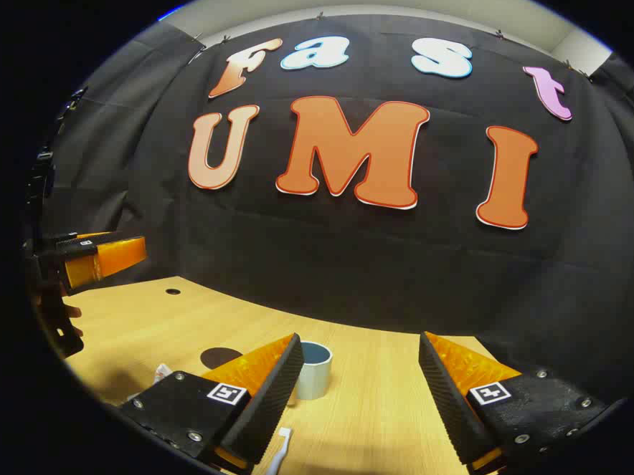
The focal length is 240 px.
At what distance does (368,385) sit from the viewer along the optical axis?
32.9 centimetres

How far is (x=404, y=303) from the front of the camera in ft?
1.76

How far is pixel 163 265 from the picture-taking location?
30.32 inches

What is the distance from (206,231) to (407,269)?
23.77 inches

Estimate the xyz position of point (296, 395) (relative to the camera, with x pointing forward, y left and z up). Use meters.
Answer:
(0.283, 0.048, -0.282)

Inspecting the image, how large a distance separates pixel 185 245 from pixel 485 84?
109.8 cm

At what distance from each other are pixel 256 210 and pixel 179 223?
1.136ft

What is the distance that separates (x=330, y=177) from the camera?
1.707ft

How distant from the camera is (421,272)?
0.51 m

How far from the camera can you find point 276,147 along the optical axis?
54.9cm

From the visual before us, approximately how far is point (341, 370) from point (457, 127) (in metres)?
0.66

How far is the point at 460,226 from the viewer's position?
45.4 cm

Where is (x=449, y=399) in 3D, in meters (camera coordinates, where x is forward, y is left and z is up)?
(0.062, -0.051, -0.080)

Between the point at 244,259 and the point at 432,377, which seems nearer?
the point at 432,377

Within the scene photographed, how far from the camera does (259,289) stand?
657mm

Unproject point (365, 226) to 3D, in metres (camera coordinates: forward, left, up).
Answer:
(0.524, -0.112, 0.028)

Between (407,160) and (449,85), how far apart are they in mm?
285

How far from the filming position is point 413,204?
0.48 meters

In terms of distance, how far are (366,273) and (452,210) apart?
0.887 feet
